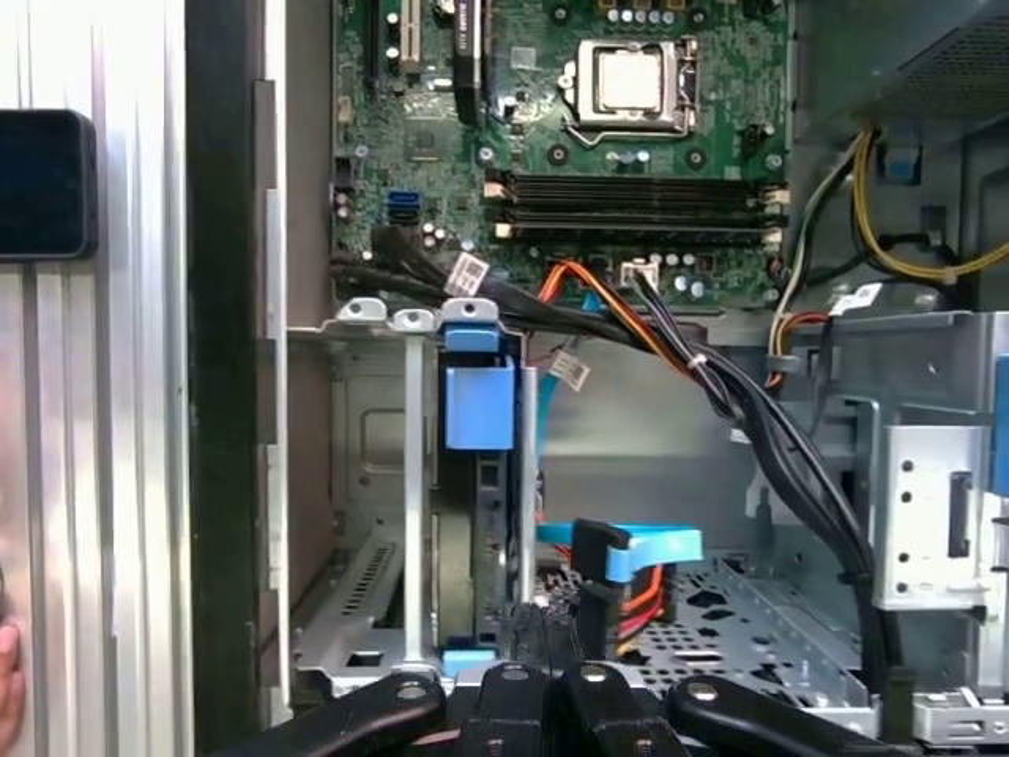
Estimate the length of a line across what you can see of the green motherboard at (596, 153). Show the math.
Physical span ≈ 24.4 cm
Opposite edges: (335, 153), (785, 153)
Apparent span = 785 − 335 = 450 px
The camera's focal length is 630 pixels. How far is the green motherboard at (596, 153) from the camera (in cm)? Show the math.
Distance = focal length × physical span / apparent span = 630 × 24.4 / 450 = 34.2 cm
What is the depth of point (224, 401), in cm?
18.0
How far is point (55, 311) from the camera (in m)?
0.346
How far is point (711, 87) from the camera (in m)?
0.336
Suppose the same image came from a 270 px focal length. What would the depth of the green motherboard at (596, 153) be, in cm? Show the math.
Distance = focal length × physical span / apparent span = 270 × 24.4 / 450 = 14.6 cm
